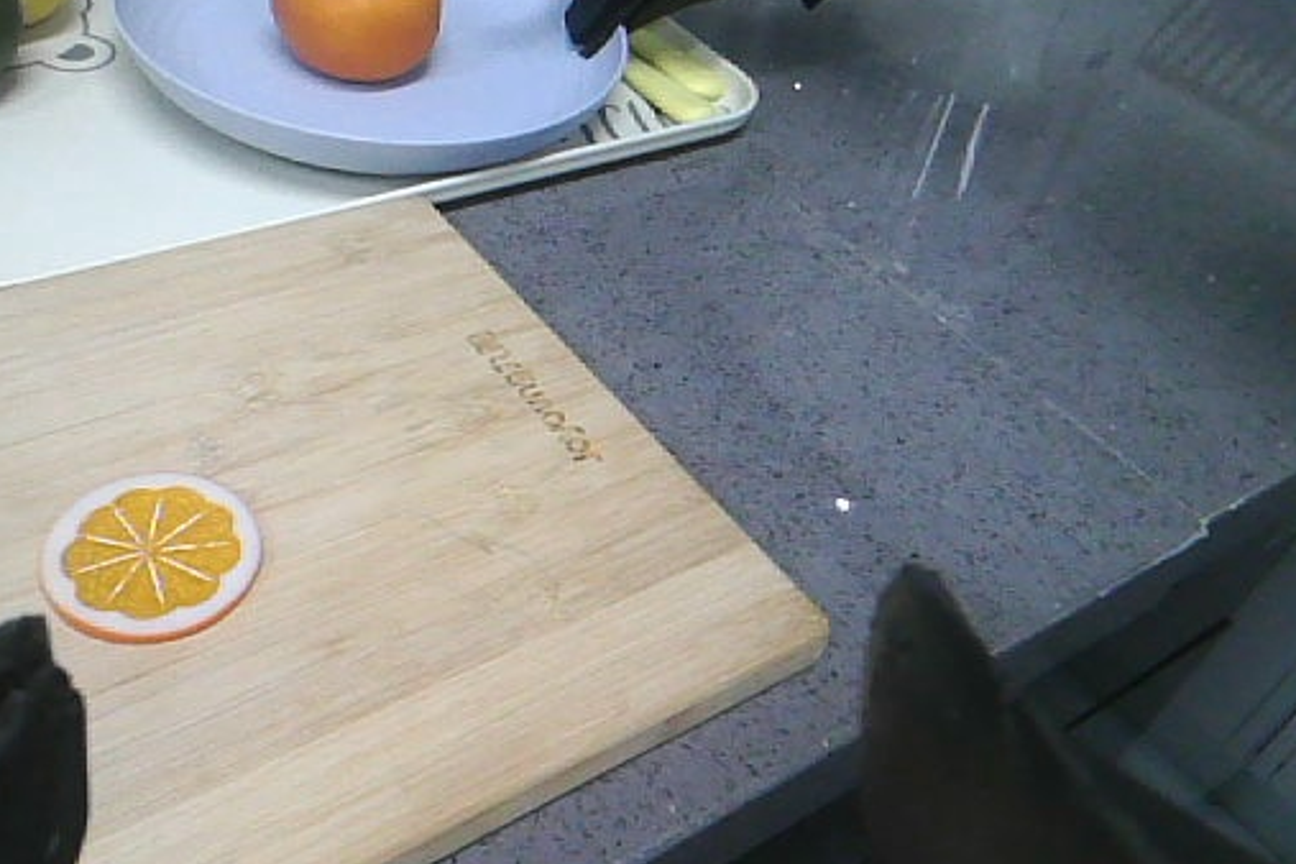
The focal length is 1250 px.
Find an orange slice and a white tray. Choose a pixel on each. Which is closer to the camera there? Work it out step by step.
Orange slice: pixel (154, 555), depth ≈ 33.9 cm
White tray: pixel (70, 167), depth ≈ 49.4 cm
Depths: 33.9 < 49.4
Closer to the camera: orange slice
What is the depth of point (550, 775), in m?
0.311
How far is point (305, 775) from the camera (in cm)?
30.1
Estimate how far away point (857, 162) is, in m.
0.556
